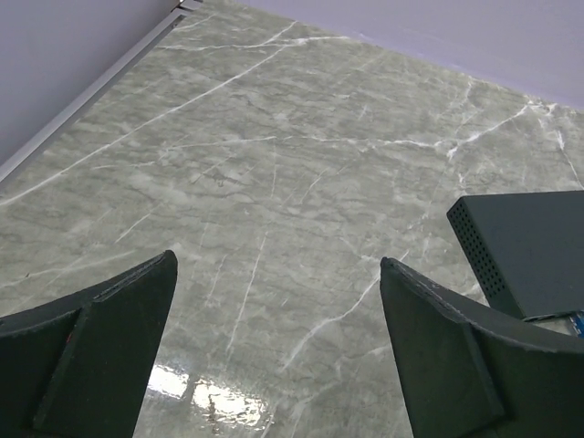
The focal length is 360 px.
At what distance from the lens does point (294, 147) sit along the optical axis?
1.040 feet

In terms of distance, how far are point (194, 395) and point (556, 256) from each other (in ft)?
0.87

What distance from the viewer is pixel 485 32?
15.71 inches

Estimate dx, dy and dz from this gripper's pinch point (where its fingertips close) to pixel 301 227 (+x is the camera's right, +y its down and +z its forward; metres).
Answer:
(0.014, -0.013, 0.121)

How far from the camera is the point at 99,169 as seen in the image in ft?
0.90

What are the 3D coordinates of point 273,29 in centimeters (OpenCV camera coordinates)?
(-2.1, -22.9, 42.3)

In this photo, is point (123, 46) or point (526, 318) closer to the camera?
point (526, 318)

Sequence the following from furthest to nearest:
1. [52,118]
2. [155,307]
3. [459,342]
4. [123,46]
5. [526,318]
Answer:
1. [123,46]
2. [52,118]
3. [526,318]
4. [155,307]
5. [459,342]

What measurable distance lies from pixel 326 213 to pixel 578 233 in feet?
0.65

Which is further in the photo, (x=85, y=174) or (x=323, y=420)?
(x=85, y=174)

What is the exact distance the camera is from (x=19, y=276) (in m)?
0.22

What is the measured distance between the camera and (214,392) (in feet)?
0.65

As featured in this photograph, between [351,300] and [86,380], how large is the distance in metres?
0.18

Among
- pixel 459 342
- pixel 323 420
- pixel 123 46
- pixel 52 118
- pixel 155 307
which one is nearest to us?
pixel 459 342

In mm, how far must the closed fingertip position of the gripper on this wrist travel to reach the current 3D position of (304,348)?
95

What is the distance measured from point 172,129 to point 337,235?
169 millimetres

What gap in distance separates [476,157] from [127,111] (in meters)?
0.33

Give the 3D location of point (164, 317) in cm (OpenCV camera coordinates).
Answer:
(-4.9, 3.7, 13.7)

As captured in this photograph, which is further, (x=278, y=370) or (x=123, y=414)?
(x=278, y=370)

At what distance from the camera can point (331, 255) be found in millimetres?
260

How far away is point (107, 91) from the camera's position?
0.33m

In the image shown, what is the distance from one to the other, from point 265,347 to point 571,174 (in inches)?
13.80

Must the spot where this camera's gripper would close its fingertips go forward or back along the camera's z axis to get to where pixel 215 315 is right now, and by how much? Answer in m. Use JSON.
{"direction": "forward", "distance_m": 0.074}

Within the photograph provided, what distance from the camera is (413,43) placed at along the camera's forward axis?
430 mm

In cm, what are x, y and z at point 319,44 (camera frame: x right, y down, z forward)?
(3.4, -21.0, 42.0)

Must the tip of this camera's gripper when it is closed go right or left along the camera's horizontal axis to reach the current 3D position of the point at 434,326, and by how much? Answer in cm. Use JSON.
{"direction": "right", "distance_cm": 4.4}

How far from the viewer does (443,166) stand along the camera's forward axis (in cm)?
33.2
